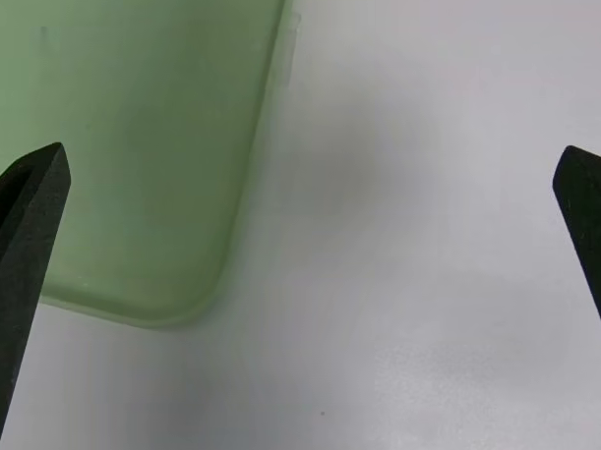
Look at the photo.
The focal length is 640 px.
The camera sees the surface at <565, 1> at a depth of 27 centimetres.
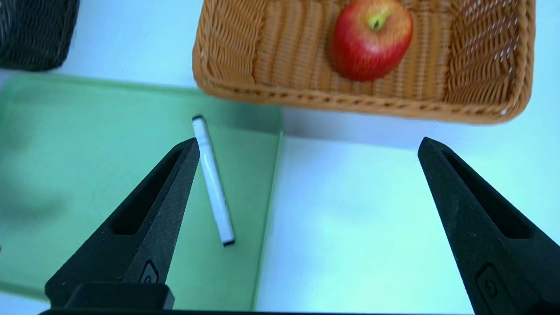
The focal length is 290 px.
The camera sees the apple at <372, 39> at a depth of 27 centimetres.
